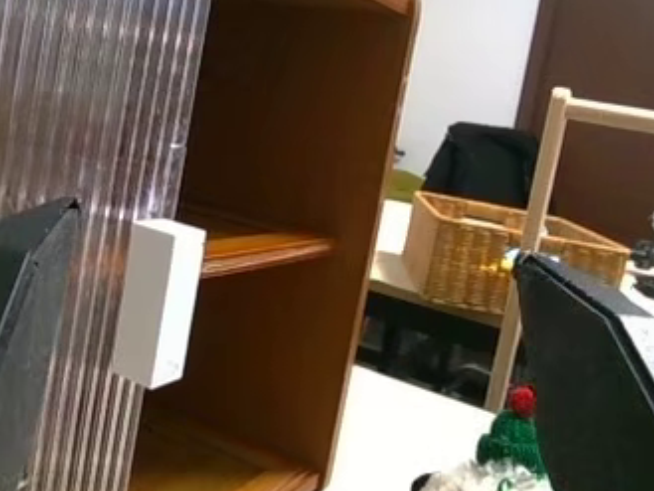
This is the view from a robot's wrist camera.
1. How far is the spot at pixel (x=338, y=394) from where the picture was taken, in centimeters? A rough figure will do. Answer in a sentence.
The spot at pixel (x=338, y=394) appears at a camera distance of 51 centimeters.
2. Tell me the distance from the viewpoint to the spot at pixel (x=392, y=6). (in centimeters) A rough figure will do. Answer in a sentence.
The distance from the camera to the spot at pixel (x=392, y=6) is 45 centimeters.
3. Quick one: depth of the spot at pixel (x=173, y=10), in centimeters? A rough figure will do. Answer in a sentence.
The distance between the lens and the spot at pixel (x=173, y=10) is 28 centimeters.
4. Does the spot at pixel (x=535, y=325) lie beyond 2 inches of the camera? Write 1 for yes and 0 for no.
1
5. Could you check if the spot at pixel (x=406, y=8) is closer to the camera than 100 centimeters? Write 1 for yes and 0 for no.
1
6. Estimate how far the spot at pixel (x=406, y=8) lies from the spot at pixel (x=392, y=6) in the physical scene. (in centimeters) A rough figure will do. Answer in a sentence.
Taking depth into account, the spot at pixel (x=392, y=6) and the spot at pixel (x=406, y=8) are 2 centimeters apart.
